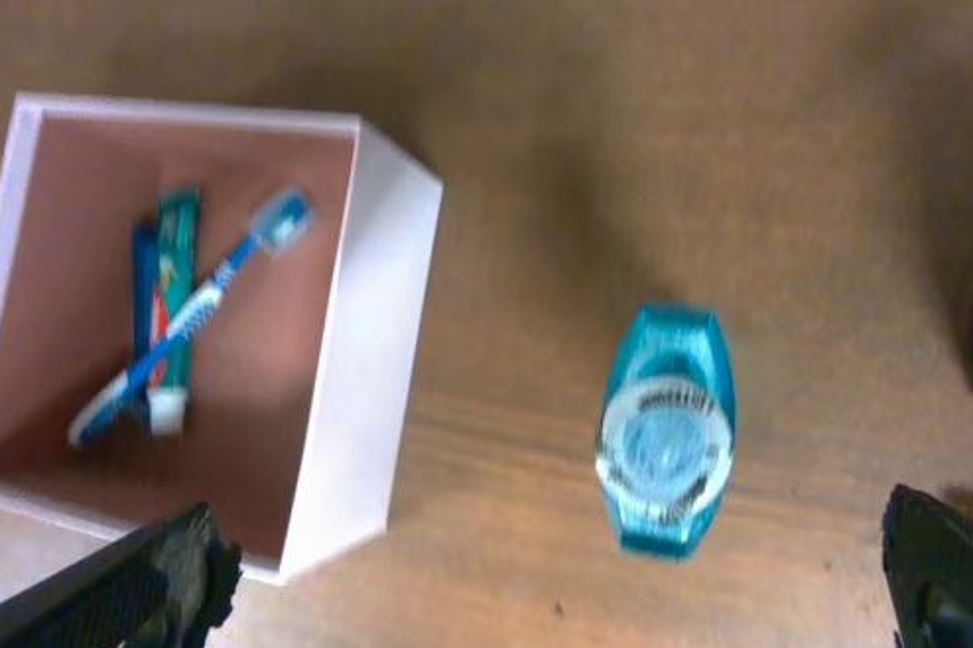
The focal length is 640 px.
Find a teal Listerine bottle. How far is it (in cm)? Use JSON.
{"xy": [670, 410], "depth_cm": 14.2}
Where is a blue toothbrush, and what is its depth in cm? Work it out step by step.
Pixel: (280, 219)
Opposite edges: (69, 432), (304, 197)
Span in pixels = sqrt((304 - 69)^2 + (432 - 197)^2) = 332 px
Actual span: about 18.2 cm
Distance from the camera = focal length * actual span / span in pixels = 640 * 18.2 / 332 = 35.1 cm
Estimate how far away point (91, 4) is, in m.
0.433
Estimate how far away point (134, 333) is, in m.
0.375
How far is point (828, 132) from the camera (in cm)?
30.9
